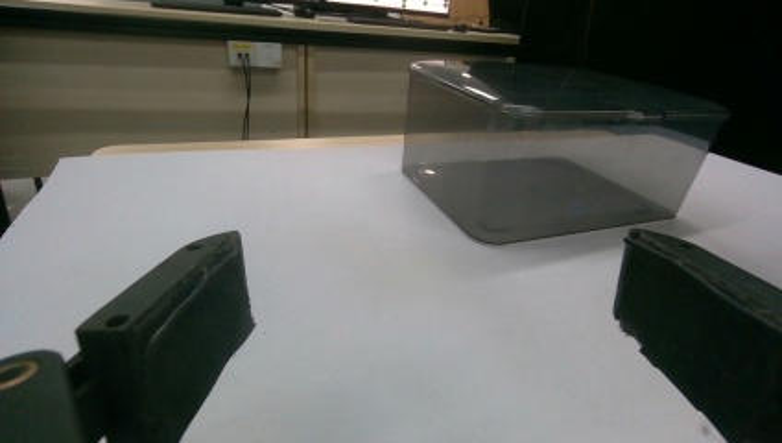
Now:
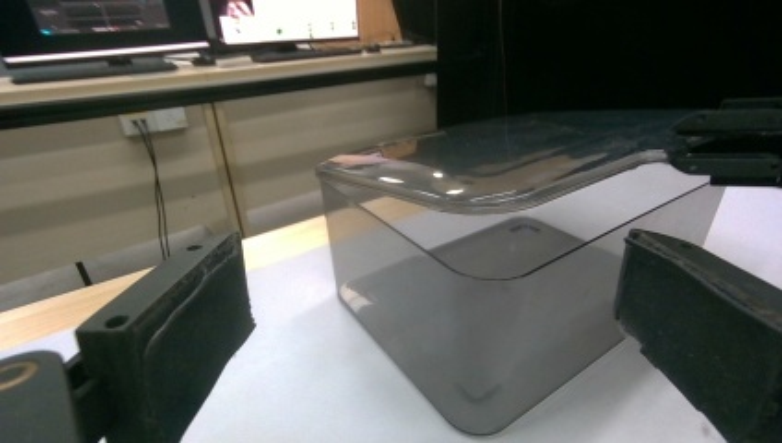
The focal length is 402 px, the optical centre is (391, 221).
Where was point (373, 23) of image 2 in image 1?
[464, 6]
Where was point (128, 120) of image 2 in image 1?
[234, 52]
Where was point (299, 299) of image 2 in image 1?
[373, 166]
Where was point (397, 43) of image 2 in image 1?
[483, 27]
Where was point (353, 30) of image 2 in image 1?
[444, 8]
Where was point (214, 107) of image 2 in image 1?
[307, 55]
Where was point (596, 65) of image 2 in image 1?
[678, 75]
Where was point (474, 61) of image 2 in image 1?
[555, 53]
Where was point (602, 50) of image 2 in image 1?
[687, 60]
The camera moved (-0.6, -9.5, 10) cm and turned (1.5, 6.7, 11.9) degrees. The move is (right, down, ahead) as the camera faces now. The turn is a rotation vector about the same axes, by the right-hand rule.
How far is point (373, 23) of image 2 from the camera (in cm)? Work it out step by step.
In image 1: (464, 6)
Lens distortion: small
Corrected for the turn = (464, 6) rotated by (-1.5, -6.7, -11.9) degrees = (372, 16)
Shift in y = 16 - 23 = -7 px, too small to triangulate
Depth by eye ~ 184.1 cm
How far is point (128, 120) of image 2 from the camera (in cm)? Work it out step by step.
In image 1: (234, 52)
Lens distortion: small
Corrected for the turn = (234, 52) rotated by (-1.5, -6.7, -11.9) degrees = (146, 97)
Shift in y = 97 - 120 = -23 px
Pixels from centre = 97 - 221 = -124 px
Depth = (focal length * move down - pixels from centre * move ahead) / shift = (402 * (-9.5) - (-124) * 10) / (-23) = (-3819 - (-1240)) / (-23) = -2579 / (-23) = 112.1 cm
